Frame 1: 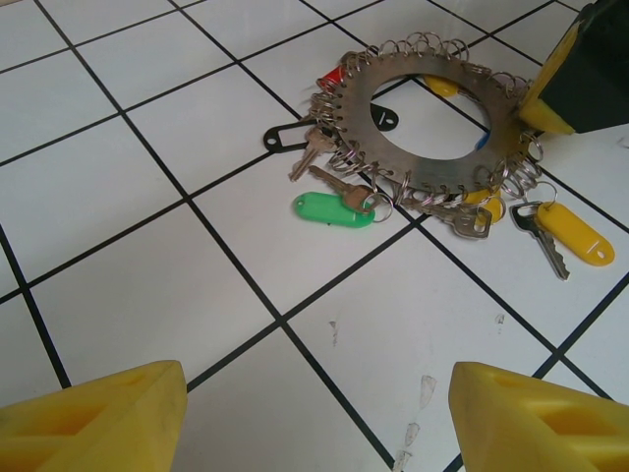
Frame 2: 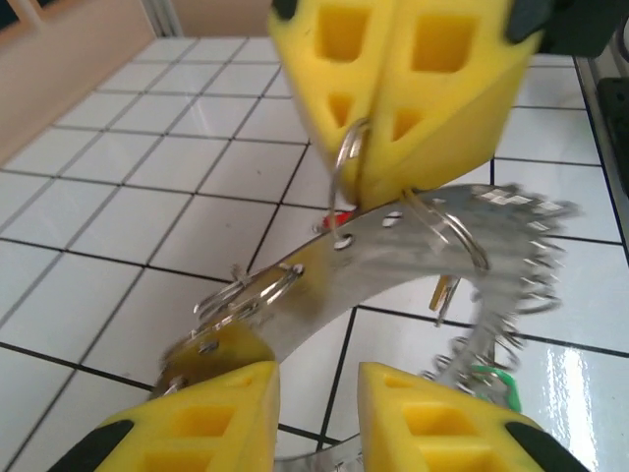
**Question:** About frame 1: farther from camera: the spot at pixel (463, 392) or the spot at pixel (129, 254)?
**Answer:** spot at pixel (129, 254)

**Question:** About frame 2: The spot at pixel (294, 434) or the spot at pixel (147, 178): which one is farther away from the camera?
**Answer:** spot at pixel (147, 178)

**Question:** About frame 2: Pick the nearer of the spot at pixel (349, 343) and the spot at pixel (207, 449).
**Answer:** spot at pixel (207, 449)

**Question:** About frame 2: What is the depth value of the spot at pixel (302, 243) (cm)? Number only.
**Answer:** 35.6

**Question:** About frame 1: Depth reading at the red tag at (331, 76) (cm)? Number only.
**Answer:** 30.4

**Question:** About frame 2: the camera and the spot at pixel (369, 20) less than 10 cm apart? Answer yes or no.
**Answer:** Yes.

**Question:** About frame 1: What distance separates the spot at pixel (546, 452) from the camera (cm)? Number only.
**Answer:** 5.7

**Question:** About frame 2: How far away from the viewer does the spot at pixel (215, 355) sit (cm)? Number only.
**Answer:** 8.5

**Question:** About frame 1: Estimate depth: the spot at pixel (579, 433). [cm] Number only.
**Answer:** 7.0

